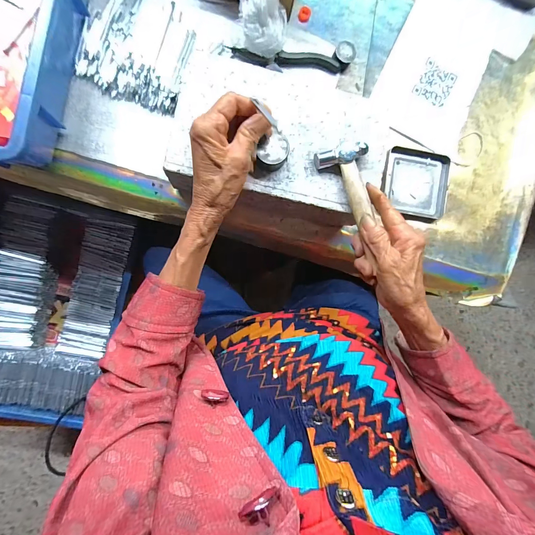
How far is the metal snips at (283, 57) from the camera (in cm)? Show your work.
Edges: (232, 57), (356, 50)
Physical span ~ 17.2 cm
Apparent span = sqrt((356 - 232)**2 + (57 - 50)**2) = 124 px
Focal length ~ 280 px
Distance = focal length * physical span / apparent span = 280 * 17.2 / 124 = 38.8 cm
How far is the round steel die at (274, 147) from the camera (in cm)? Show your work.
Edges: (272, 127), (272, 172)
Physical span ~ 4.8 cm
Apparent span = 172 - 127 = 45 px
Distance = focal length * physical span / apparent span = 280 * 4.8 / 45 = 29.9 cm
